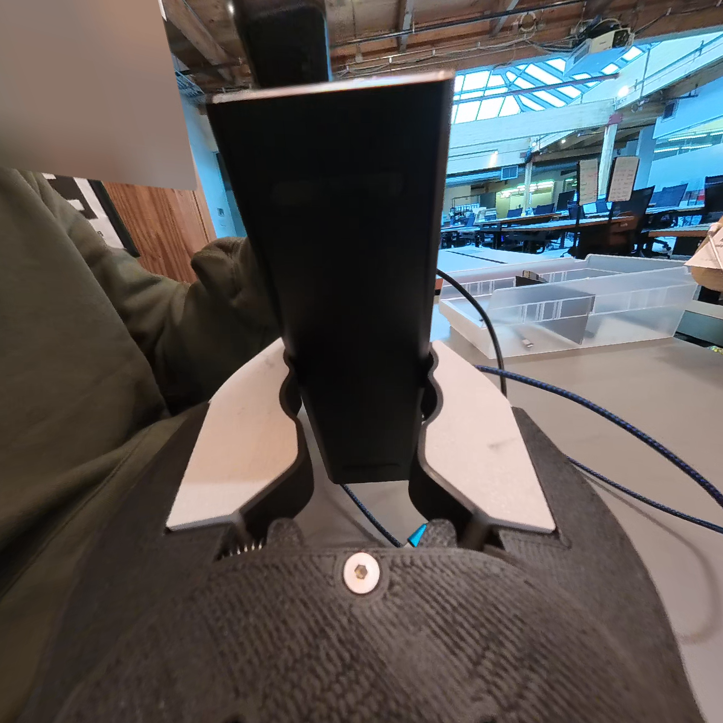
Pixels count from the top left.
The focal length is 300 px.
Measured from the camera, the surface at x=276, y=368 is 106 millimetres away.
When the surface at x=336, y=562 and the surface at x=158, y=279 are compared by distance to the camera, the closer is the surface at x=336, y=562.
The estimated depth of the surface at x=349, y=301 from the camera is 90 millimetres.
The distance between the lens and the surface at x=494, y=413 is 88 millimetres.
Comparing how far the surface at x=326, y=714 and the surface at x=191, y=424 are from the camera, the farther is the surface at x=191, y=424.
